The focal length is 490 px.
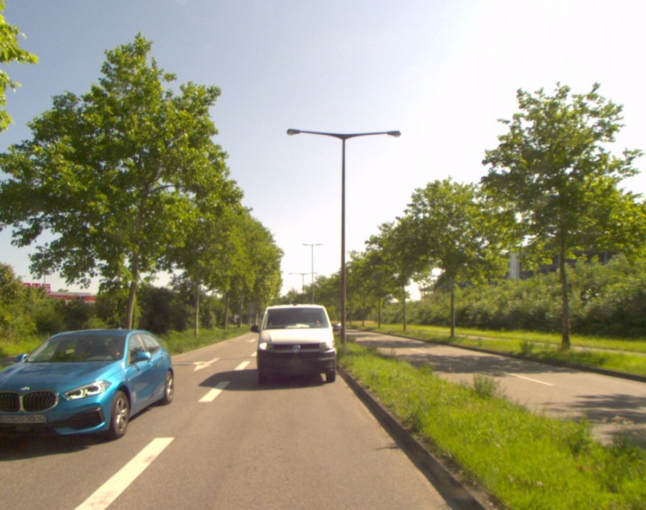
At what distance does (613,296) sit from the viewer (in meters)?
34.2

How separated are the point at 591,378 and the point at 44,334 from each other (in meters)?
27.3

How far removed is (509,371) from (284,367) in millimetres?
8878

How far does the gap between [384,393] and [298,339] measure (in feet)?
9.51

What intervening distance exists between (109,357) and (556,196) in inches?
685

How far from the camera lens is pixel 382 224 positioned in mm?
52681

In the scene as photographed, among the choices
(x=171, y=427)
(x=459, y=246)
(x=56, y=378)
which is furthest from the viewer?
(x=459, y=246)

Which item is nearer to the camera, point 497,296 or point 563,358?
point 563,358

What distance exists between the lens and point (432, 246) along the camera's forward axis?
3378 cm

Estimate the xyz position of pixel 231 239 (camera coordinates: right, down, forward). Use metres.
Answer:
(-6.30, -0.97, 33.61)

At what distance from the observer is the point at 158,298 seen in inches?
1867

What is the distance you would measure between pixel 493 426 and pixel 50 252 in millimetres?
19154

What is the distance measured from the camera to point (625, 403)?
10329 millimetres

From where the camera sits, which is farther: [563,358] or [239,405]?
[563,358]

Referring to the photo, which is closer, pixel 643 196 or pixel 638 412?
pixel 638 412

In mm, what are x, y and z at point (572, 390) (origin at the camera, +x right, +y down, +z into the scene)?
(6057, 3320, 12031)

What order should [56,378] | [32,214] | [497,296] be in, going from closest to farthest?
[56,378] < [32,214] < [497,296]

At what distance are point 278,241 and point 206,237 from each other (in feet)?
110

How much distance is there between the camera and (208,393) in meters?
10.6

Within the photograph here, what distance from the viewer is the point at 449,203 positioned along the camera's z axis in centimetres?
3402

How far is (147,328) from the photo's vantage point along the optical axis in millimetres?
46180

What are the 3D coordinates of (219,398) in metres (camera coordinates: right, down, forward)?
(-2.21, 3.04, 10.03)

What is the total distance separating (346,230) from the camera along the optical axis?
23205 mm
